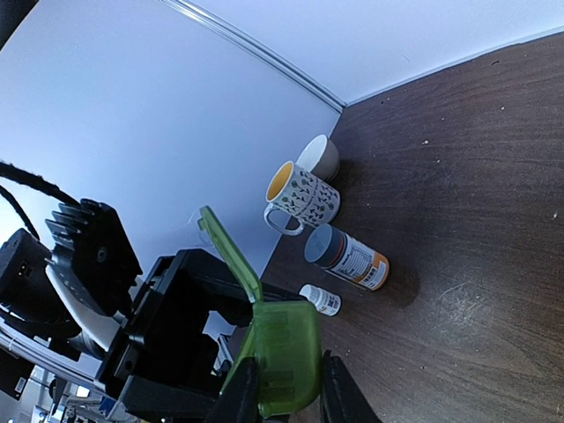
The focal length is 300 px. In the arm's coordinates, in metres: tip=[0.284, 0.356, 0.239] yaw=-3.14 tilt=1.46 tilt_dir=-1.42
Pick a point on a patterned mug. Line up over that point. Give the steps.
Patterned mug: at (296, 193)
Spot straight below the gripper: (506, 404)
Error right in the image ≈ -0.131 m
Error up in the image ≈ 0.402 m
Image right, in the arm's axes = (cos(yaw), sin(yaw)) = (cos(-3.14), sin(-3.14)) = (-1.000, -0.002)
Image up, in the arm's axes = (-sin(yaw), cos(yaw)) = (0.002, -1.000)
Move = error right * image right + error up * image up = -0.131 * (-1.000, -0.002) + 0.402 * (0.002, -1.000) = (0.132, -0.402) m
Target = tip + move = (0.284, 0.356) + (0.132, -0.402) = (0.416, -0.046) m
Distance to move = sqrt(0.132^2 + (-0.402)^2) = 0.423 m
Lined up before moving (within 0.02 m)? 0.423 >= 0.02, so no
